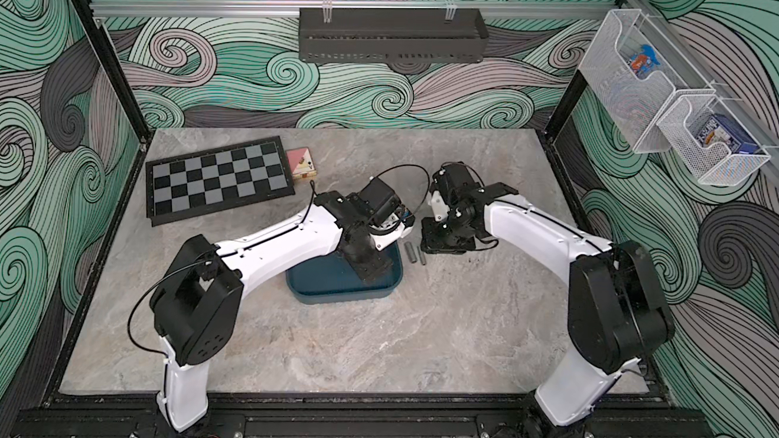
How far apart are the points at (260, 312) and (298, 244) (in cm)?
41.2
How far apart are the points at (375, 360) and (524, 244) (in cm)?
40.6
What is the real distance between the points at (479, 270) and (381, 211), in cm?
39.1
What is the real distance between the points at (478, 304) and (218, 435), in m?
0.563
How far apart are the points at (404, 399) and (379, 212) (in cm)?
39.1
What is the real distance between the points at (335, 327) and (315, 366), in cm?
8.6
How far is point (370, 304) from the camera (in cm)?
90.9
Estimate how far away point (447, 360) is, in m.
0.836
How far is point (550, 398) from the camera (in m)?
0.628
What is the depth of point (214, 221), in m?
1.048
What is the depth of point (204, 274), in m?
0.533
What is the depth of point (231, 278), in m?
0.477
